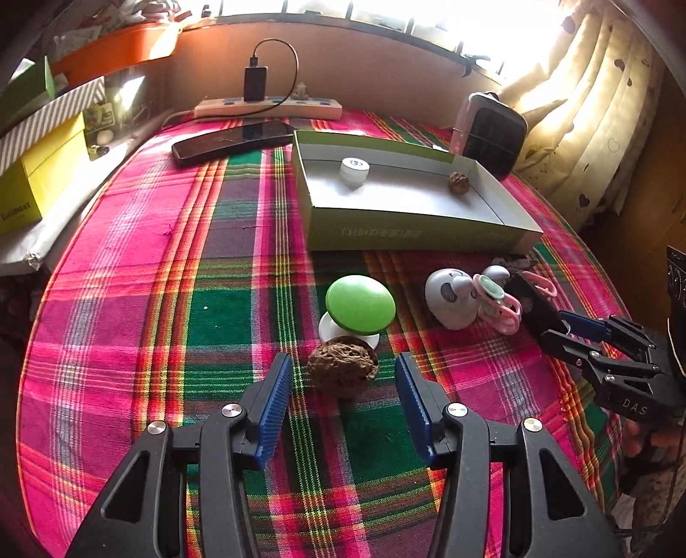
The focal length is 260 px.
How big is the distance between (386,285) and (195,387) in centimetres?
13.0

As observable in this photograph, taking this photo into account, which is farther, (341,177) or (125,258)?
(341,177)

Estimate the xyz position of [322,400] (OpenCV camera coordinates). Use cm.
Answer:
(-1.0, 5.2, 12.0)

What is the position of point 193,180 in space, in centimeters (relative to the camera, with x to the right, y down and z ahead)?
(-14.4, -10.7, 21.0)

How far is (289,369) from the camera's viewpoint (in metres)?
0.111

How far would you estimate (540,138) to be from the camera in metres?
0.494

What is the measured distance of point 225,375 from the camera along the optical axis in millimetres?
117

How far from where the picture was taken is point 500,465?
0.348ft

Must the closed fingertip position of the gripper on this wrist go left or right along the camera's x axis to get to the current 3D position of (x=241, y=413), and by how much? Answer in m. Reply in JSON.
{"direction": "left", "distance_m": 0.032}

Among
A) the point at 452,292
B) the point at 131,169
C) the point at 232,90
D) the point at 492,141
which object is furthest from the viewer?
the point at 232,90

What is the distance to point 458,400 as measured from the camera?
130mm

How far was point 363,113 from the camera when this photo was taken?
46.8 centimetres

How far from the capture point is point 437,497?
3.74 inches

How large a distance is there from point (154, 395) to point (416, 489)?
0.137 metres

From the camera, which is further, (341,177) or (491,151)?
(491,151)

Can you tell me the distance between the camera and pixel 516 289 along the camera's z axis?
17.2 cm

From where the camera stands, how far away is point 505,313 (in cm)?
15.4

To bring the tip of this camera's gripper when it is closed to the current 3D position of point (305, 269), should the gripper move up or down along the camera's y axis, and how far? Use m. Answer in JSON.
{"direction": "up", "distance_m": 0.049}

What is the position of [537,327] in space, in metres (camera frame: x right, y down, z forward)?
(0.151, 0.028, 0.164)

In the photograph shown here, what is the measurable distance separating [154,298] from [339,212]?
125 millimetres

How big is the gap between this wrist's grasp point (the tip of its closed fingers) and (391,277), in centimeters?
7.3

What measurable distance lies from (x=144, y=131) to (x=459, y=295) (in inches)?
21.24

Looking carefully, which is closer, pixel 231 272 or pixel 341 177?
pixel 231 272

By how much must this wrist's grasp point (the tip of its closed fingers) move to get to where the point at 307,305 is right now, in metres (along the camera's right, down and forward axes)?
(-0.020, -0.027, 0.021)

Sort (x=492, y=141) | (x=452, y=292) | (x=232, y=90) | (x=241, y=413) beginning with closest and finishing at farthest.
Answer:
(x=241, y=413) < (x=452, y=292) < (x=492, y=141) < (x=232, y=90)

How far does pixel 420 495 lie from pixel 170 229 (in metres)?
0.234

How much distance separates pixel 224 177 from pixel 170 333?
0.166 m
